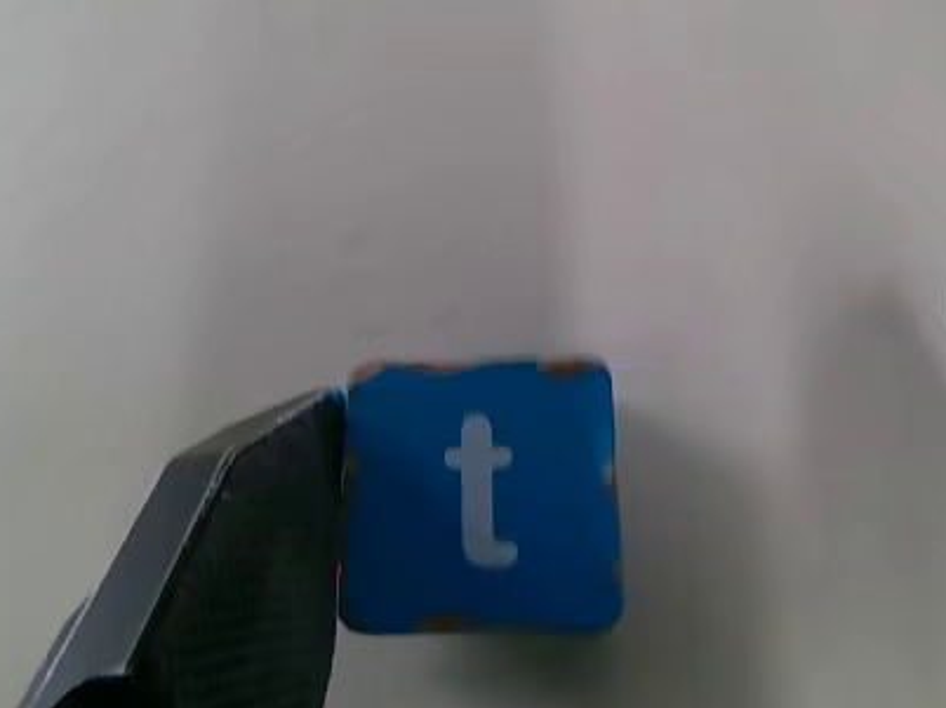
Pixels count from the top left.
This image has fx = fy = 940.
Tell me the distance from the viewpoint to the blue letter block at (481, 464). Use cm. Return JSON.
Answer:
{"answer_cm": 10.0}
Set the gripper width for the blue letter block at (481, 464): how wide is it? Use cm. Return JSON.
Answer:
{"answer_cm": 2.8}
